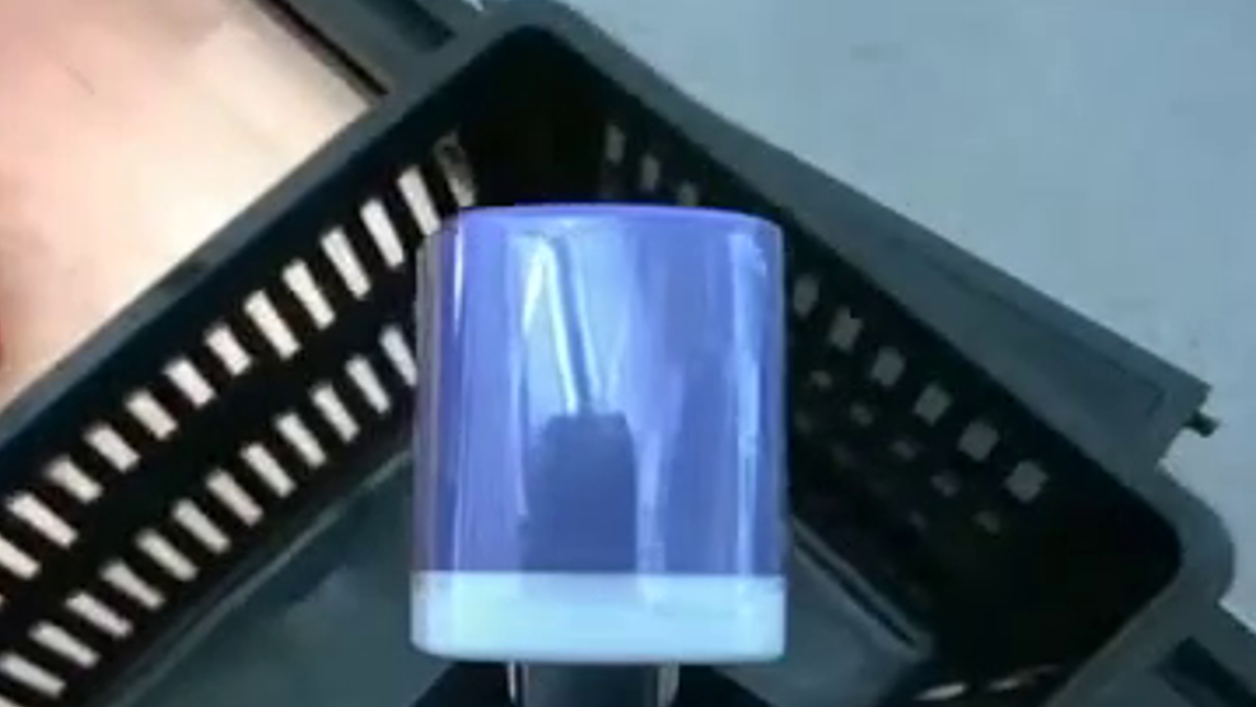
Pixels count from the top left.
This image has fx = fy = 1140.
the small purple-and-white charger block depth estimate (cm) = 8.2
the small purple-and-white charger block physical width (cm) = 2.8
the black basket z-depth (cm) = 16.5
